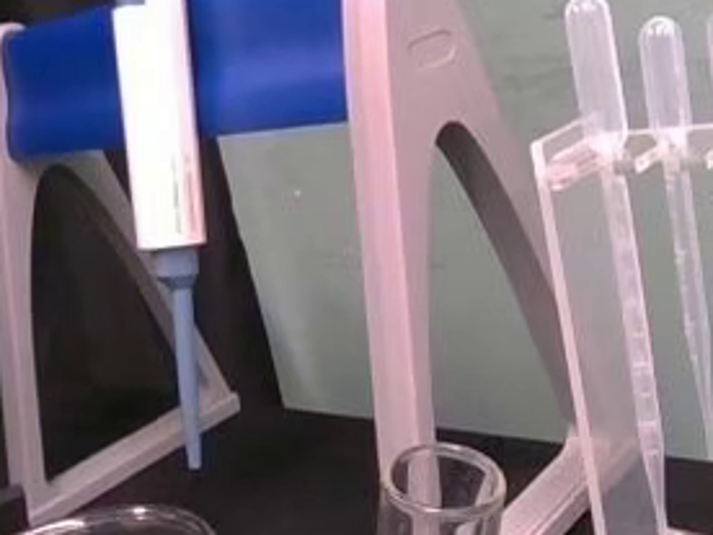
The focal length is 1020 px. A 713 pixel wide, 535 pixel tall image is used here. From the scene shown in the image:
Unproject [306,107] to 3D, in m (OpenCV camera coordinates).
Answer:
(-0.020, -0.063, 0.401)

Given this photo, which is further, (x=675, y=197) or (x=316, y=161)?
(x=316, y=161)

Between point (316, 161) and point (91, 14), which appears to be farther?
point (316, 161)

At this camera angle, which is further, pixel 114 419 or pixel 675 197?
pixel 114 419

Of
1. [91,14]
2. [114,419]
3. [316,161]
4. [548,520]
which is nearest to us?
[548,520]

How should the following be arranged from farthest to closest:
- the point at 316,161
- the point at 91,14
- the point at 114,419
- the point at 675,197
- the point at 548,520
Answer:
the point at 316,161
the point at 114,419
the point at 91,14
the point at 548,520
the point at 675,197

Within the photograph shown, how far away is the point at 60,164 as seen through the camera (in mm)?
579

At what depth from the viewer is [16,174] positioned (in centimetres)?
56.0

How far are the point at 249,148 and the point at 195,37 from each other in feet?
1.86

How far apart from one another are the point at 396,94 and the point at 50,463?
41.8 centimetres

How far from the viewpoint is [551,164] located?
13.81 inches

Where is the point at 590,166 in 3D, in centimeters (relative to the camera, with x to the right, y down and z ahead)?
(7.9, -3.4, 35.0)

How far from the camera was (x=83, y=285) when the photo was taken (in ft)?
3.16

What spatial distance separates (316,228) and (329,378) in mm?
171

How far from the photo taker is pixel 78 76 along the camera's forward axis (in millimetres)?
503

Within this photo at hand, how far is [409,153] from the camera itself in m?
0.37

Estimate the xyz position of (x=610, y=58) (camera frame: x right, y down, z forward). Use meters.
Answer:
(0.086, -0.071, 0.346)

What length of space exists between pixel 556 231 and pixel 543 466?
0.672 feet

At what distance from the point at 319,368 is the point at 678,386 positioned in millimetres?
389

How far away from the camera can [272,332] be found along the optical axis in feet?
3.59

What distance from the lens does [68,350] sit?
3.122 ft

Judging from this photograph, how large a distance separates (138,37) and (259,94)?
0.06 metres

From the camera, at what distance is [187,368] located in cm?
44.7
